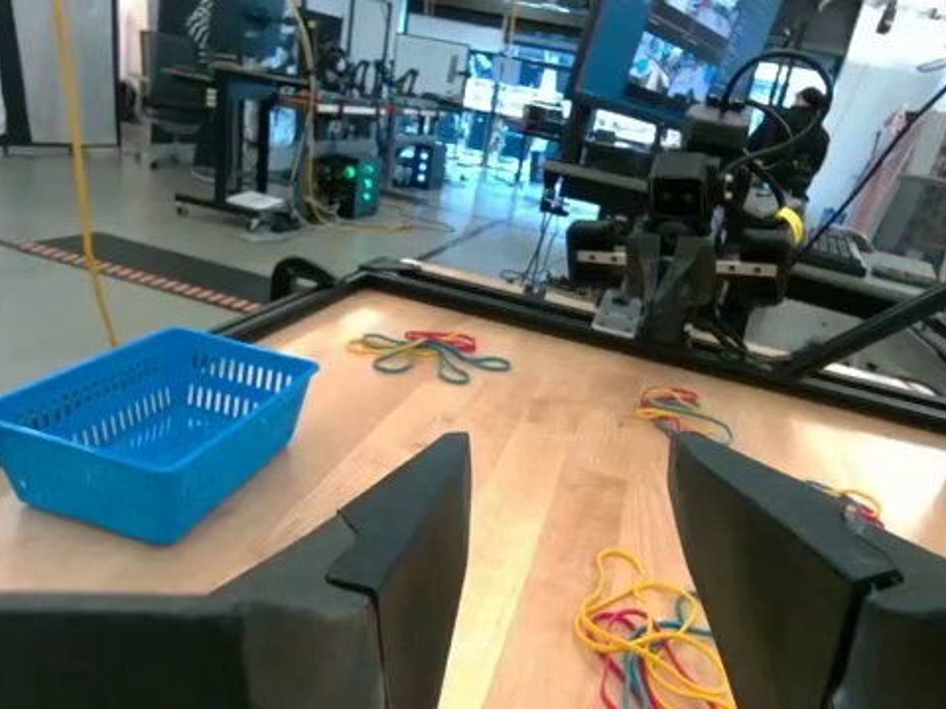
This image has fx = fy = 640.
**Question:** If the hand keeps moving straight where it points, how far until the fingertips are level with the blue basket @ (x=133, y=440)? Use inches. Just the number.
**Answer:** 10.1

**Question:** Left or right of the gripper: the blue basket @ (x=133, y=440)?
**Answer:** left

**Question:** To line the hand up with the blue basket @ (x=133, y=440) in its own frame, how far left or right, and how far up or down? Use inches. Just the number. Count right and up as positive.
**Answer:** (-9.7, -4.9)

